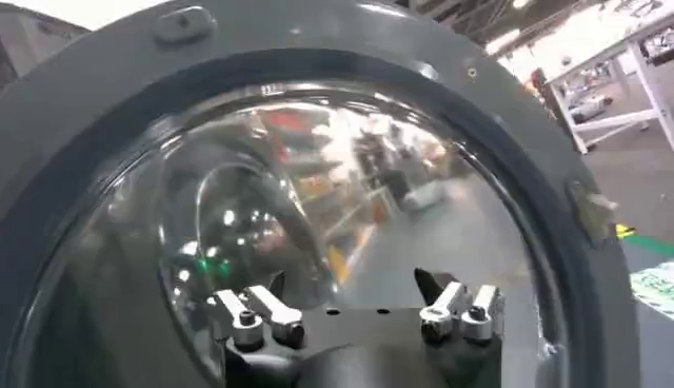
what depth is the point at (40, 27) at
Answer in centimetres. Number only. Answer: 41.0
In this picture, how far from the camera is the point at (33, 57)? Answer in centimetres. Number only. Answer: 39.4
